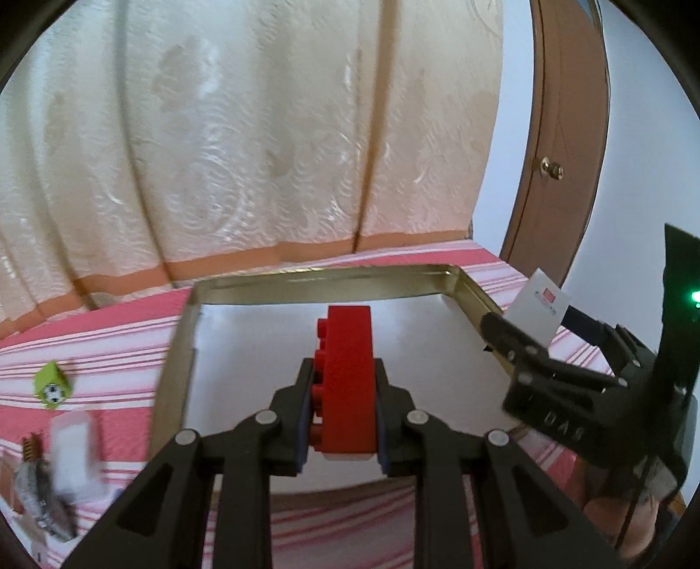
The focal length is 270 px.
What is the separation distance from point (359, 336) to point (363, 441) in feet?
0.145

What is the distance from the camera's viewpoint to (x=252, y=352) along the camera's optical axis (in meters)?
0.226

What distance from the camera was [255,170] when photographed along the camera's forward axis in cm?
26.1

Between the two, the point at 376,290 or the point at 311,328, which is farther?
the point at 376,290

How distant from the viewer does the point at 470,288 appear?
0.879ft

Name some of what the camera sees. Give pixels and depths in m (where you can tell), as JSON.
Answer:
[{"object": "pink striped cloth", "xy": [88, 333]}, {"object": "cream curtain", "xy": [245, 131], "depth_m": 0.227}]

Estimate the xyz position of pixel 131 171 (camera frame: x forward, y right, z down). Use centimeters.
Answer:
(20.1, -23.4, -14.2)

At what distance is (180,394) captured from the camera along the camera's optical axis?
16.7 centimetres

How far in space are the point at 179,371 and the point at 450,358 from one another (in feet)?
0.773

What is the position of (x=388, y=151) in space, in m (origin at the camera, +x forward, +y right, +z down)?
(0.294, 0.057, -0.184)

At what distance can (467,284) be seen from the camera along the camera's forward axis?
0.272 metres

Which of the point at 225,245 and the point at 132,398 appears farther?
the point at 225,245

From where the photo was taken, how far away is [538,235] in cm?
70.6

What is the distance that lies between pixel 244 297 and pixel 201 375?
94mm

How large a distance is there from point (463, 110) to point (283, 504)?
0.489 metres

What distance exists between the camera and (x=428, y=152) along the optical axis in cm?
32.6

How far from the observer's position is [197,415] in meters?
0.170
